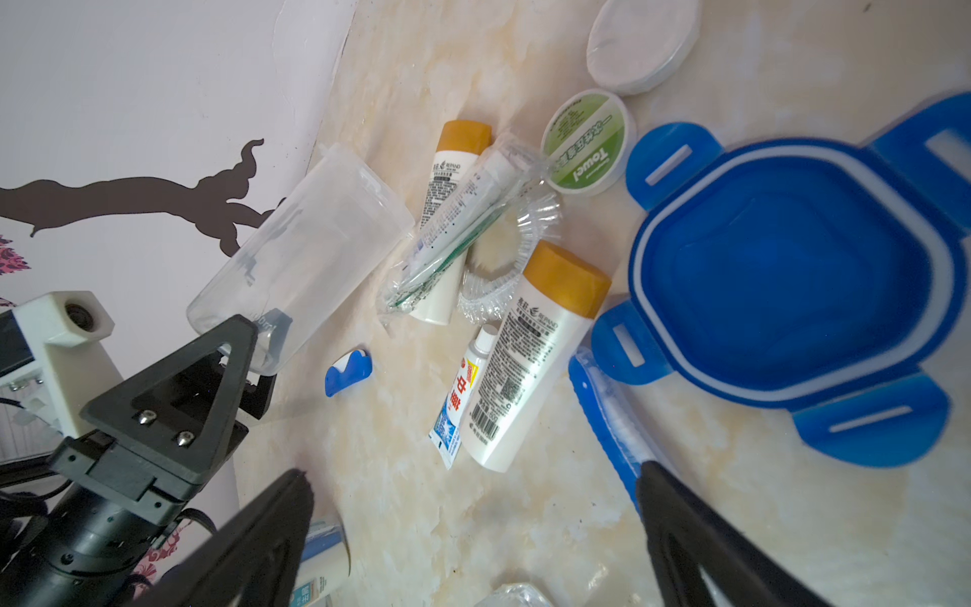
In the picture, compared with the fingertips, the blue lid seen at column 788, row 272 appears higher.
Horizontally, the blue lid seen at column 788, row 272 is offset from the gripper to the right.
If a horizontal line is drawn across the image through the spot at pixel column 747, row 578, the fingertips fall above it.
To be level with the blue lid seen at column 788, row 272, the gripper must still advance 4.9cm.
